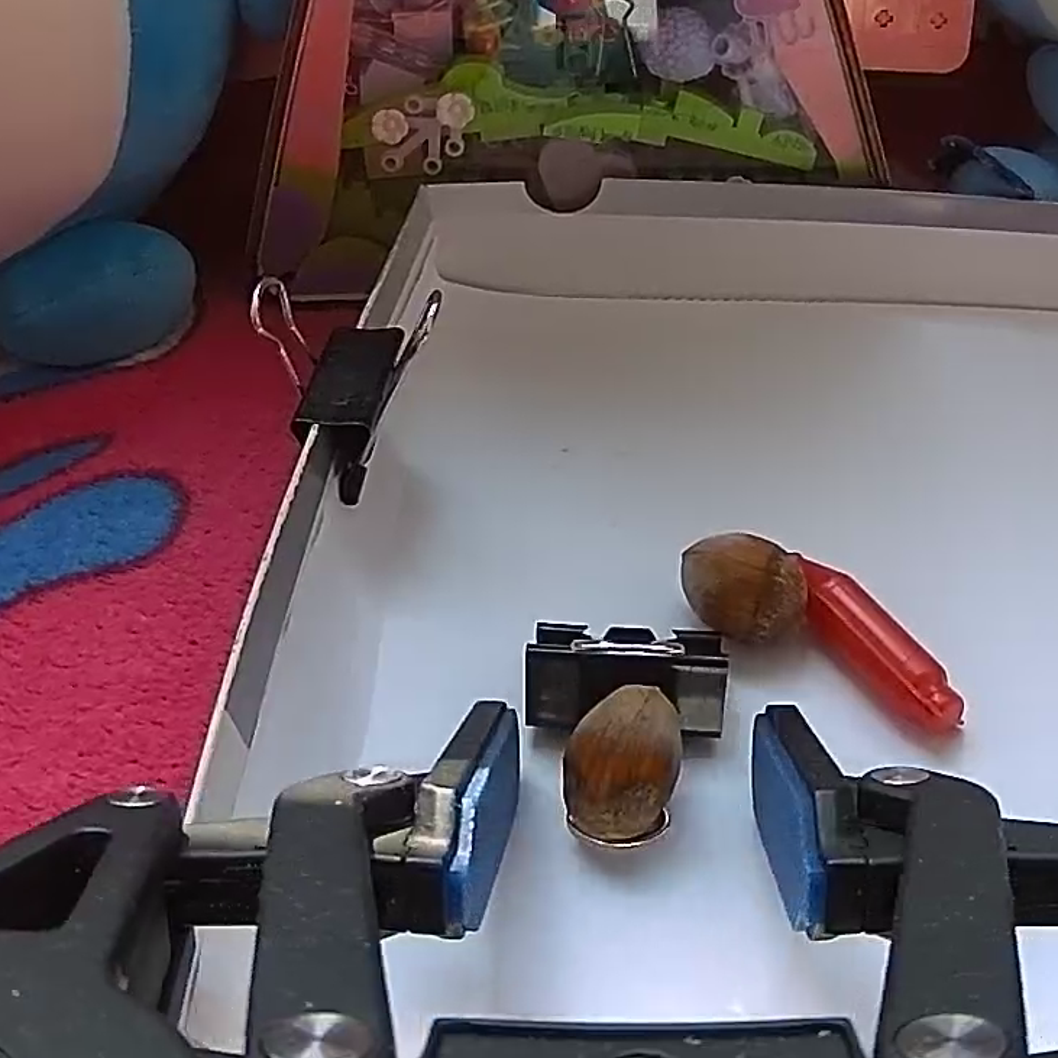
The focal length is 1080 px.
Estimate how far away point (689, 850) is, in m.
0.164
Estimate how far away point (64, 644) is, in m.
0.190
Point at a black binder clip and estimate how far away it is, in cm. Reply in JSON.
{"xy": [355, 374], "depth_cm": 20.4}
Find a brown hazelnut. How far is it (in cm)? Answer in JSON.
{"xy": [620, 772], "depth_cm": 15.7}
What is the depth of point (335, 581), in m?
0.190
